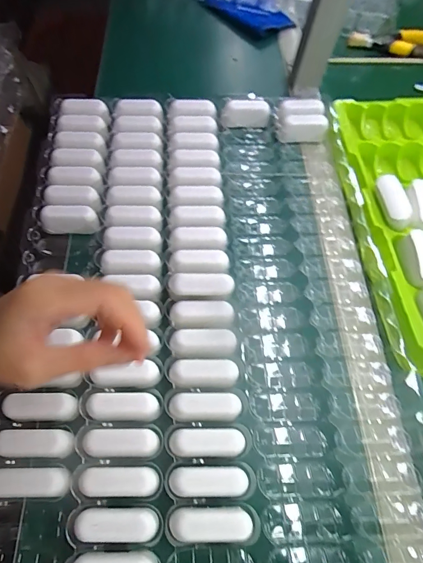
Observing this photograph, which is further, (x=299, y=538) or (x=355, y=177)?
(x=355, y=177)

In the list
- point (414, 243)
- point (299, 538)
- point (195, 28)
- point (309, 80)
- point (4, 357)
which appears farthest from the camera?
point (195, 28)

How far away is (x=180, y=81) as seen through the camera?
0.864m

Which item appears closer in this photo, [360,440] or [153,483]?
[153,483]

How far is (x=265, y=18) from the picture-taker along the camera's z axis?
673 millimetres

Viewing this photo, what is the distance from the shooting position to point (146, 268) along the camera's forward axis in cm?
36.2

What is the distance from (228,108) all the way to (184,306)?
0.307m

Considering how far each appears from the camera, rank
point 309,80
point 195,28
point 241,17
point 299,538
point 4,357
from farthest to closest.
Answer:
point 195,28
point 241,17
point 309,80
point 299,538
point 4,357

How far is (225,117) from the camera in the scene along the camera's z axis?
508 millimetres

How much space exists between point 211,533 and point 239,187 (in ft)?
1.231

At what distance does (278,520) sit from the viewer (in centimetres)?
27.3

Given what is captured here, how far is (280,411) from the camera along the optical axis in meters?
0.321

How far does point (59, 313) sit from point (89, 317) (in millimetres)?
17

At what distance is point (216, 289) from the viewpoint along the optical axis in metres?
0.340

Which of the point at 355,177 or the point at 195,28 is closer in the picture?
the point at 355,177

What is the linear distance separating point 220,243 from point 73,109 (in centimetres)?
28.1

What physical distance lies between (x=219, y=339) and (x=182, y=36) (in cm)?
70.2

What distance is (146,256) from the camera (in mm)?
367

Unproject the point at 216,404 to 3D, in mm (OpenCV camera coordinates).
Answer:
(3, 110, 295)

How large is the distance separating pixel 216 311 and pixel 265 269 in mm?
90

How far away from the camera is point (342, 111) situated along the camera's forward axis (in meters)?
0.534

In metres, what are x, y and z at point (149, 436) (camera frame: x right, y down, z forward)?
(-0.054, 0.134, 0.277)

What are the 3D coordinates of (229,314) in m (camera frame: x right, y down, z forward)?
(0.016, 0.036, 0.345)
